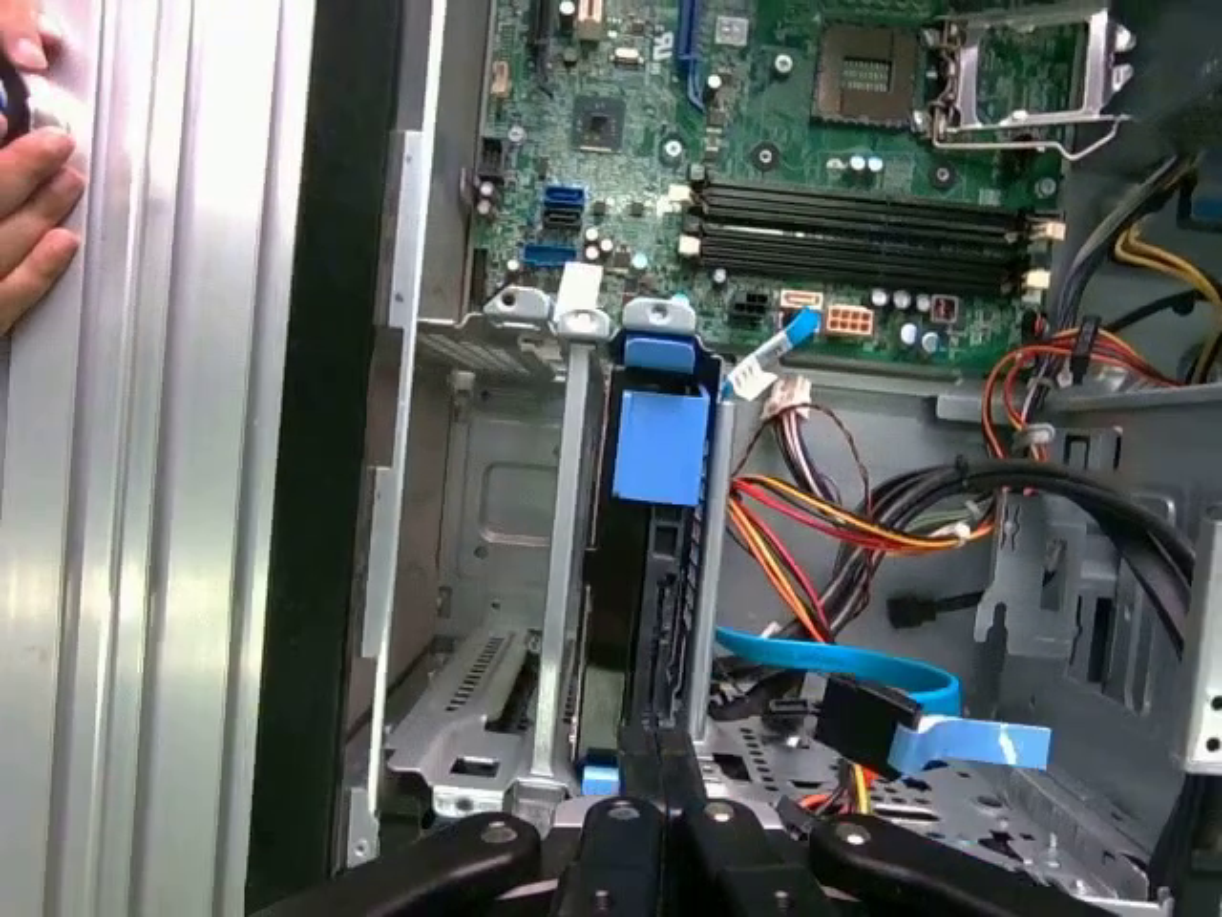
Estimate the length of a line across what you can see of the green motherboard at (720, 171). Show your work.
Actual size ~ 24.0 cm
Opposite edges: (481, 157), (1059, 193)
Apparent size = sqrt((1059 - 481)**2 + (193 - 157)**2) = 579 px
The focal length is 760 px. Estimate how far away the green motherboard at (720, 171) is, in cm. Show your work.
Distance = focal length * actual size / apparent size = 760 * 24.0 / 579 = 31.5 cm
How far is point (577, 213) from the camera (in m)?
0.312
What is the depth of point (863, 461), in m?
0.332
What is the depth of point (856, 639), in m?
0.340
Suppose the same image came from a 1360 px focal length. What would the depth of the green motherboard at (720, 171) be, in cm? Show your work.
Distance = focal length * actual size / apparent size = 1360 * 24.0 / 579 = 56.4 cm
